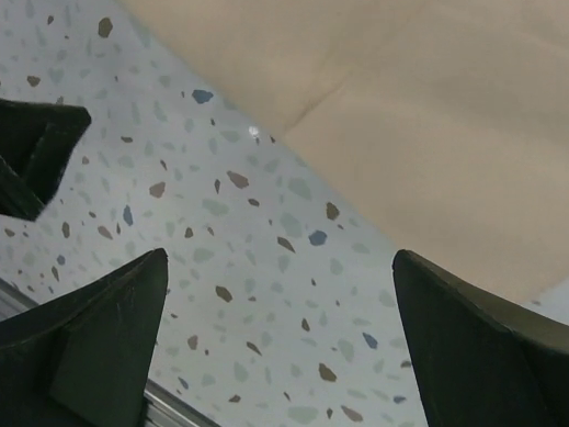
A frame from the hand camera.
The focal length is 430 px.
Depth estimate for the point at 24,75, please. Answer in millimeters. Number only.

423

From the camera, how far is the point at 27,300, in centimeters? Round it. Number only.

56

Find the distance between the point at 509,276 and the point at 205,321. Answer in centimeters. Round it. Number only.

27

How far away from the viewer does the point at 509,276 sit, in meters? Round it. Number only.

0.28

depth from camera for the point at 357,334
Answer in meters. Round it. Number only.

0.35

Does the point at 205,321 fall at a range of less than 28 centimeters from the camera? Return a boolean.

false

